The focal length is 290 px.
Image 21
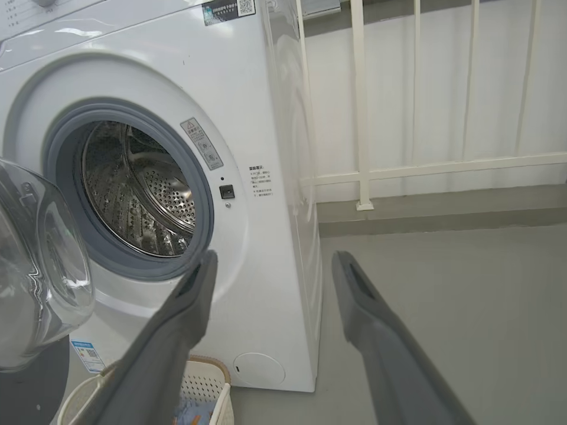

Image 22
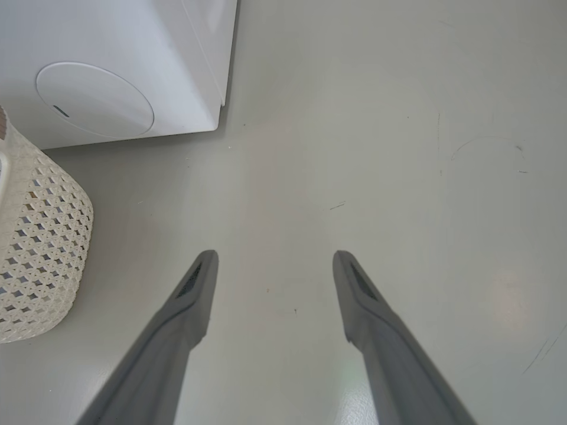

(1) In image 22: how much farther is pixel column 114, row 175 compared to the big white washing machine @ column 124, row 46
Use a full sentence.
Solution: The additional distance from the camera to pixel column 114, row 175, beyond the big white washing machine @ column 124, row 46, is 0.129 meters.
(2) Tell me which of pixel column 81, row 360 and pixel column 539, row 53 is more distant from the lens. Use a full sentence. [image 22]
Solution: Between pixel column 539, row 53 and pixel column 81, row 360, the one that lies farther from the camera is pixel column 539, row 53.
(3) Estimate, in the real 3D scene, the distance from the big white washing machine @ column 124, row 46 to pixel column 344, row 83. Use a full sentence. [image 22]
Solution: The distance of the big white washing machine @ column 124, row 46 from pixel column 344, row 83 is about 0.233 meters.
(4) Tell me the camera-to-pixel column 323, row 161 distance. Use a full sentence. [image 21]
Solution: The z-distance from the camera to pixel column 323, row 161 is 1.256 meters.
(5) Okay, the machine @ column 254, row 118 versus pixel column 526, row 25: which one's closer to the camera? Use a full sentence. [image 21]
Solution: Out of the machine @ column 254, row 118 and pixel column 526, row 25, closest to the camera is the machine @ column 254, row 118.
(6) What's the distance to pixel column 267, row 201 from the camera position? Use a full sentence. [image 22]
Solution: Along the camera's viewing axis, pixel column 267, row 201 is 0.298 meters out.
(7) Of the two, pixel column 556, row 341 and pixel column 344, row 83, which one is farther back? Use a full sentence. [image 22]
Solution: Of the pair pixel column 556, row 341 and pixel column 344, row 83, the one farther out is pixel column 344, row 83.
